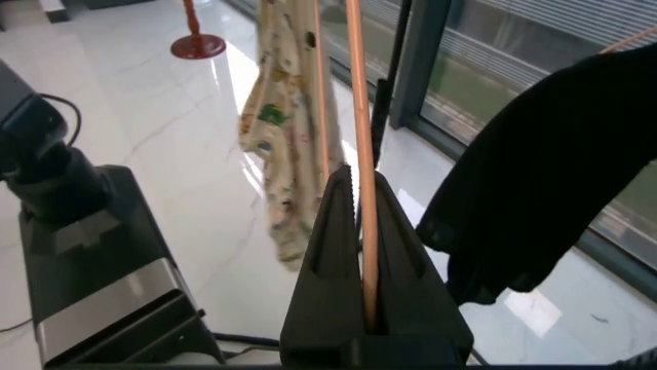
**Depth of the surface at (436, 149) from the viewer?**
around 1.69 m

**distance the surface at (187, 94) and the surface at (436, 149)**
around 1.41 m

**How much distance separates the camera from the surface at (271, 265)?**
around 1.18 m

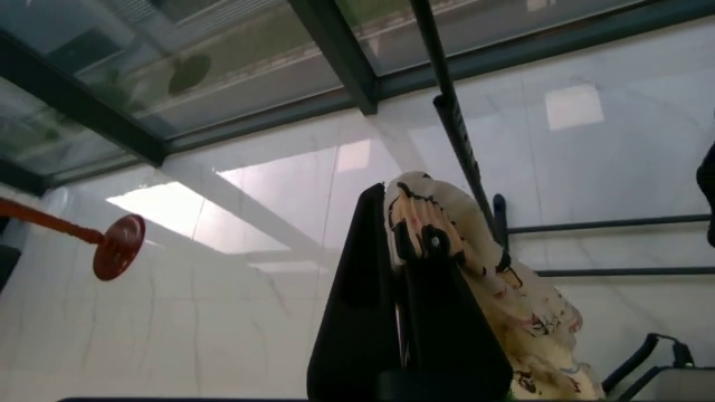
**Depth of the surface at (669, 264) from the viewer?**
around 0.87 m

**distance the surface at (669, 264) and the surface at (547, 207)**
around 0.31 m

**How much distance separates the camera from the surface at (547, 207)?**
around 1.06 m

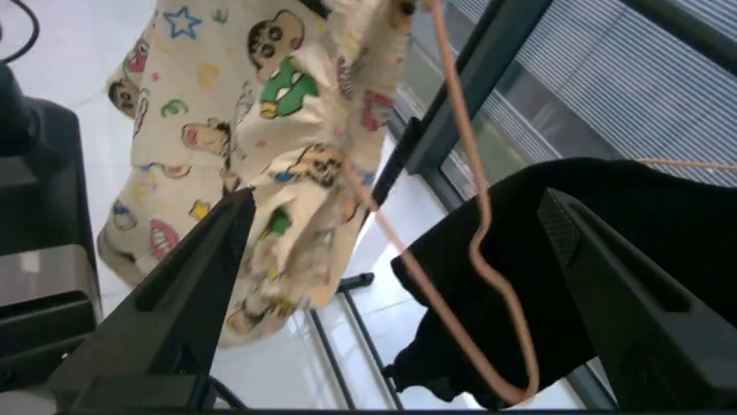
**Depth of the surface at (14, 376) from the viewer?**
around 0.29 m

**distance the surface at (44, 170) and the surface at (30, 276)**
around 0.12 m

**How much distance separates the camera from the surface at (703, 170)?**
around 0.99 m

